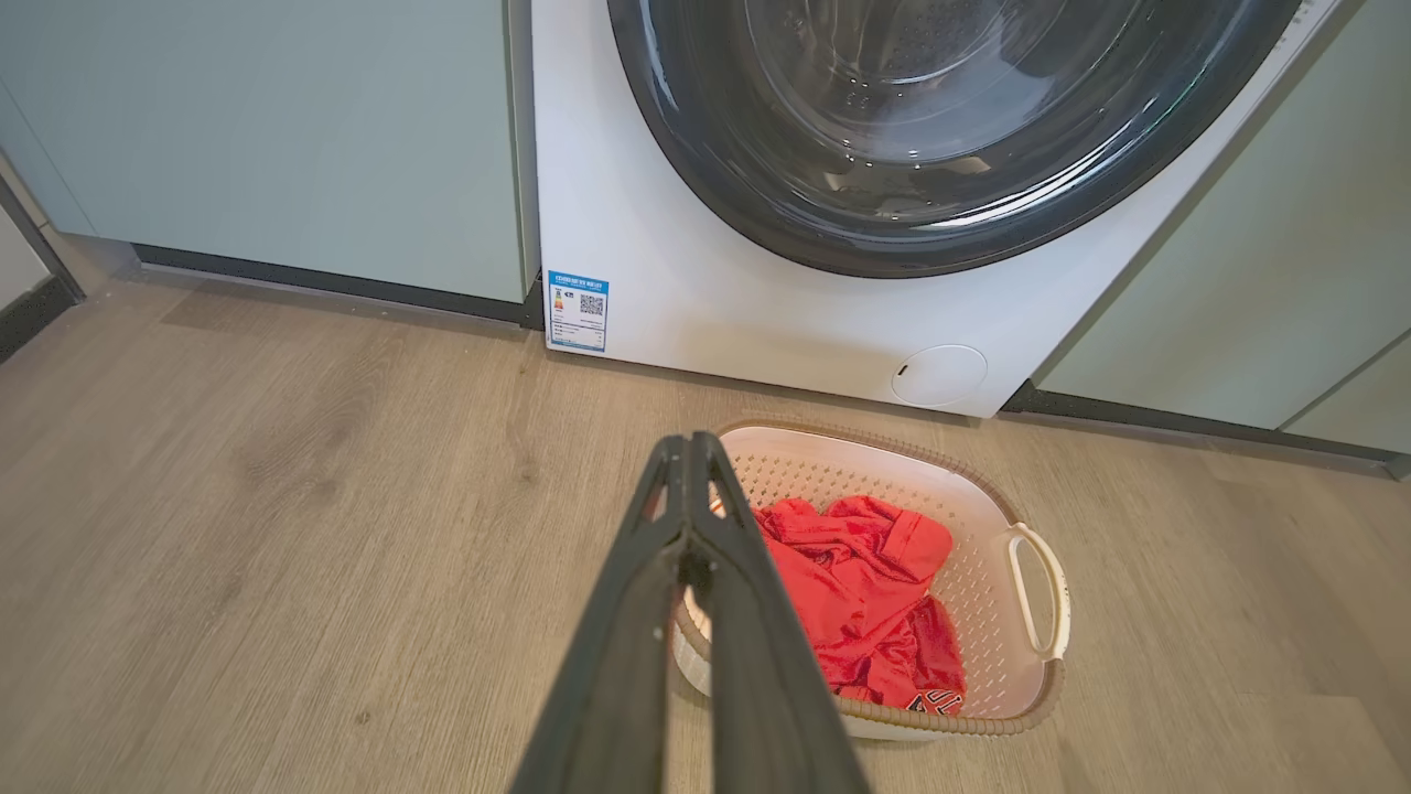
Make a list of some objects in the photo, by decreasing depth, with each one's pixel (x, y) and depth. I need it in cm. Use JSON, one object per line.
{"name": "light green cabinet", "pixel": [368, 139], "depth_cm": 49.1}
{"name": "red cloth", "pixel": [858, 575], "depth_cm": 48.7}
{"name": "white washing machine", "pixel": [904, 202], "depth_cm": 47.8}
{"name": "beige laundry basket", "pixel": [1014, 679], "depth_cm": 39.5}

